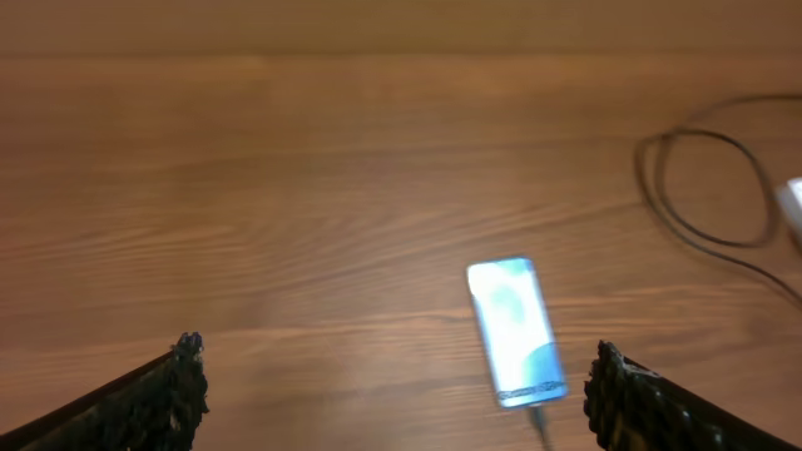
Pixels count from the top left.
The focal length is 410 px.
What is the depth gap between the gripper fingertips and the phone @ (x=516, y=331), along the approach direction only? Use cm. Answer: 28.7
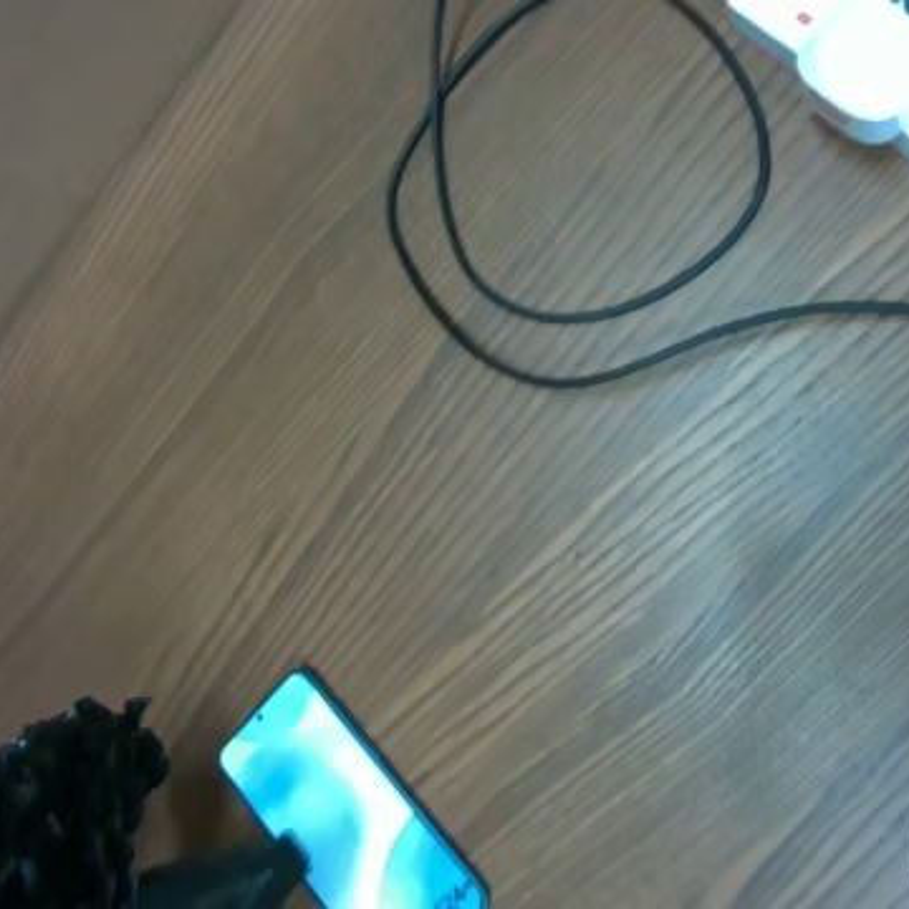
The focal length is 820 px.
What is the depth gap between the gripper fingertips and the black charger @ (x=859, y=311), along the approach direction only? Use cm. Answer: 28.5
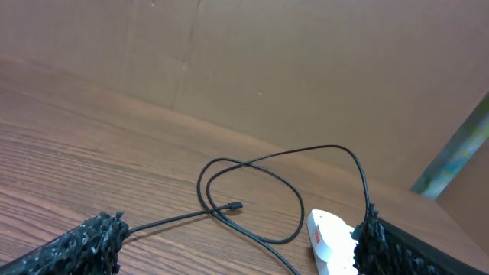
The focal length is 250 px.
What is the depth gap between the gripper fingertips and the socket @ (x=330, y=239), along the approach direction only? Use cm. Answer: 16.0
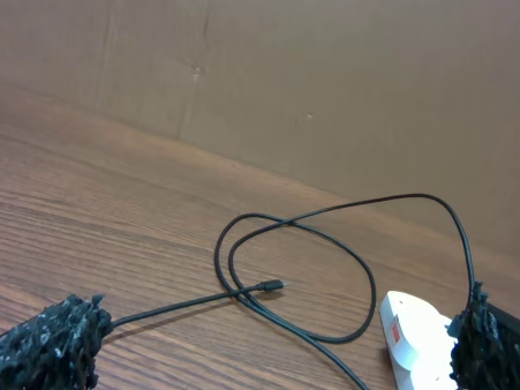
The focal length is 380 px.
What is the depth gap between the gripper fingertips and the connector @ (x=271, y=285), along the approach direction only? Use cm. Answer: 22.2
